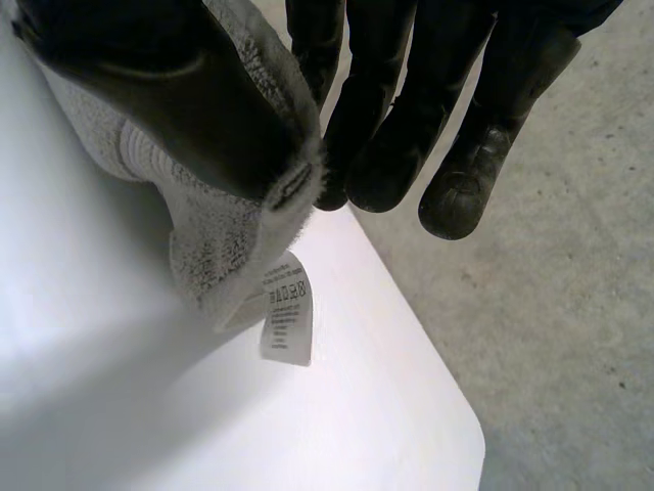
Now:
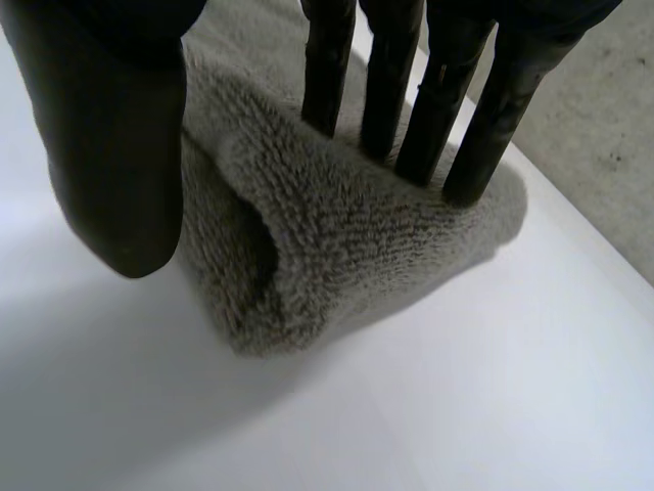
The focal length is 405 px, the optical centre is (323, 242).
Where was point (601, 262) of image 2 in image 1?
[350, 259]
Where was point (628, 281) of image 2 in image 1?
[371, 277]
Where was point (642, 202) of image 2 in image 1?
[396, 218]
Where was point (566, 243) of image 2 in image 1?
[320, 241]
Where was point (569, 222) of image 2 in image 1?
[338, 226]
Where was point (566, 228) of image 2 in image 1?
[330, 230]
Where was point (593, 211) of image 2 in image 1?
[366, 221]
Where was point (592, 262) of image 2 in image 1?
[339, 257]
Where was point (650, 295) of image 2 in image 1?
[387, 289]
